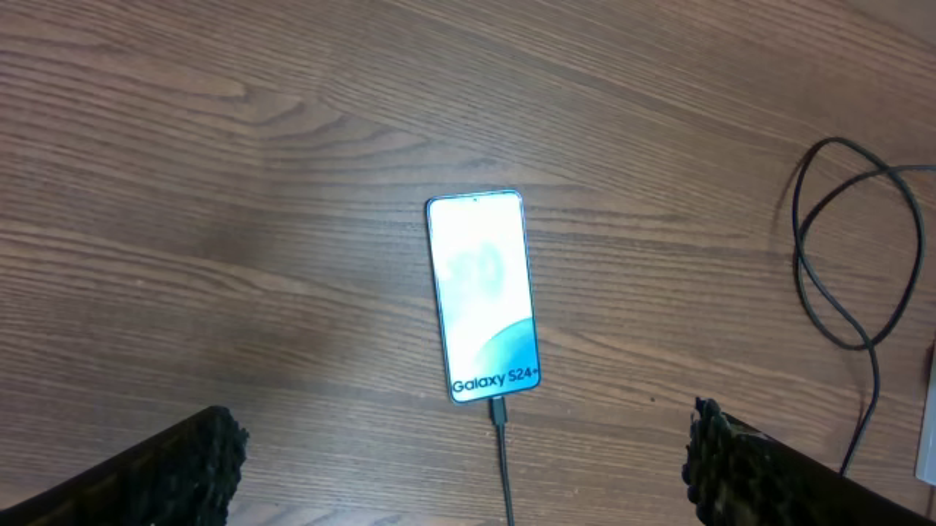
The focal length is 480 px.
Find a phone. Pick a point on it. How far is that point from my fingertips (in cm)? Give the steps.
Where the fingertips would meet: pixel (464, 431), depth ~ 9.5 cm
Phone: pixel (476, 219), depth ~ 36.0 cm
Ahead = object depth - fingertip depth = 36.0 - 9.5 = 26.5 cm
Right of the fingertips ~ 0.6 cm
Down from the fingertips ~ -6.7 cm
Straight-line distance = sqrt(ahead**2 + right**2 + down**2) = sqrt(26.5**2 + 0.6**2 + (-6.7)**2) = 27.3 cm
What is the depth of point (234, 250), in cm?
32.4
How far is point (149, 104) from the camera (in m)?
0.31
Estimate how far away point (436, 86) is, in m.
0.36
